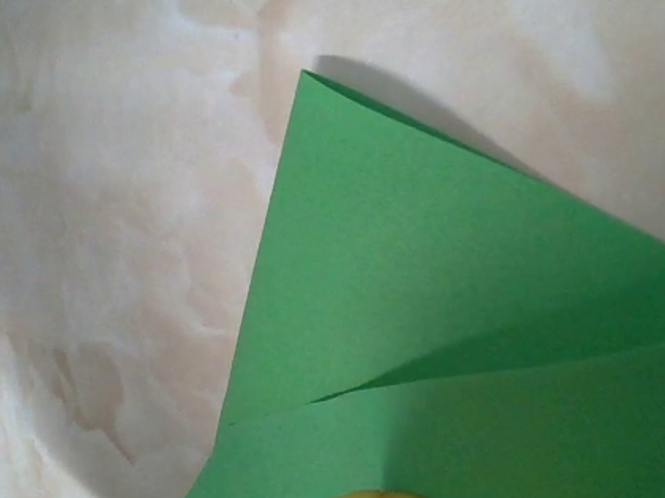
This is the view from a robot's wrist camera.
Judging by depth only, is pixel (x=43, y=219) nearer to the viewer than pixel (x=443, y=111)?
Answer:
No
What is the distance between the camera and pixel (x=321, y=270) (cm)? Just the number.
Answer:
9.4
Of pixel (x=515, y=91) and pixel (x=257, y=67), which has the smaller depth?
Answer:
pixel (x=515, y=91)
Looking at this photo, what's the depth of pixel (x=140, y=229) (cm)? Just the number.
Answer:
13.6
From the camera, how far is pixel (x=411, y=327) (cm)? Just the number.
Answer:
8.3
